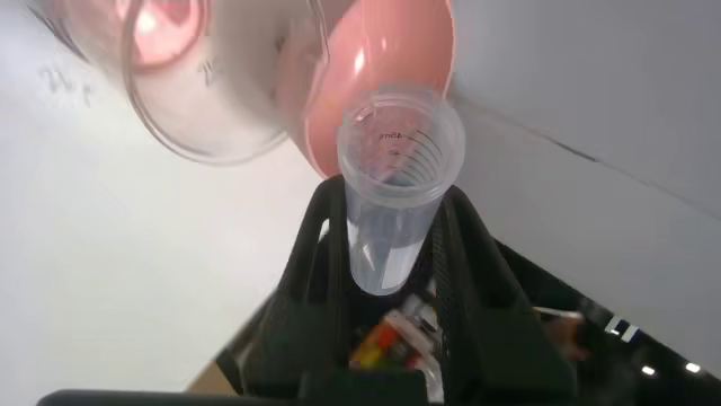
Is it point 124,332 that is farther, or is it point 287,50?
point 124,332

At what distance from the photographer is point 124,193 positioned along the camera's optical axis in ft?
0.767

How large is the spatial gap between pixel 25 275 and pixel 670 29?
0.427m

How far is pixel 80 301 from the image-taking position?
25.1 cm

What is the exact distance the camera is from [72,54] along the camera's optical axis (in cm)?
17.9

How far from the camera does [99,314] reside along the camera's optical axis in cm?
26.7

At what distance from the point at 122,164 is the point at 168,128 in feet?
0.115

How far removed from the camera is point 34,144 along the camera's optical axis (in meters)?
0.187

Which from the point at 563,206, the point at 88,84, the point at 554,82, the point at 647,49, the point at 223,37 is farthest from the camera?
the point at 563,206

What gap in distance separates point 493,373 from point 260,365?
4.4 centimetres

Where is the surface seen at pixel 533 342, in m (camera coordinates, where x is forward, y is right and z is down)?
(0.072, 0.035, 0.027)

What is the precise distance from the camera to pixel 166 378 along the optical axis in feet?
1.186

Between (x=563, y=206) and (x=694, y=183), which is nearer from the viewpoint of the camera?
(x=694, y=183)

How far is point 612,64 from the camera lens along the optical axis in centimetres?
27.7

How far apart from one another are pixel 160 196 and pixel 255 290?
169 millimetres

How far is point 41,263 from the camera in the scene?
0.219m

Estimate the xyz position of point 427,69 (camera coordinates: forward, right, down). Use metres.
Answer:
(0.303, 0.058, -0.114)
